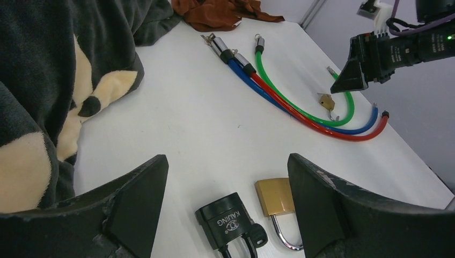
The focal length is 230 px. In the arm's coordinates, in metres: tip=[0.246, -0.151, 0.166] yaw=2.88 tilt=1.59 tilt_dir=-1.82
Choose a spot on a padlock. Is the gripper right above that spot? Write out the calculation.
Padlock: at (272, 188)
Where the gripper would land: (174, 232)
Gap right in the picture ~ 0.128 m
Gap up in the picture ~ 0.071 m
Picture right, in the arm's axes = (cos(yaw), sin(yaw)) = (cos(2.88), sin(2.88)) = (-0.966, 0.259)
Picture up, in the arm's axes = (-sin(yaw), cos(yaw)) = (-0.259, -0.966)
Move = gap right * picture right + gap up * picture up = 0.128 * (-0.966, 0.259) + 0.071 * (-0.259, -0.966) = (-0.142, -0.035) m
New position = tip + move = (0.246, -0.151) + (-0.142, -0.035) = (0.104, -0.186) m
Distance to move = sqrt((-0.142)**2 + (-0.035)**2) = 0.146 m
Lined up (within 0.02 m)? 0.146 >= 0.02, so no
